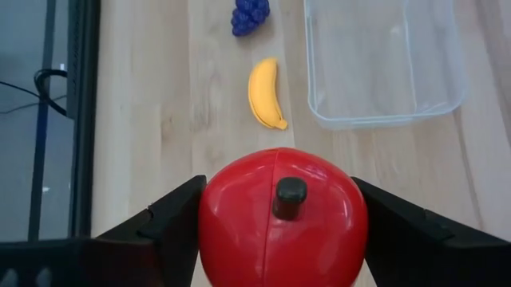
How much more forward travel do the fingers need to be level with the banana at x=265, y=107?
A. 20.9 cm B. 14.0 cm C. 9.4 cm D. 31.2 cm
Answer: A. 20.9 cm
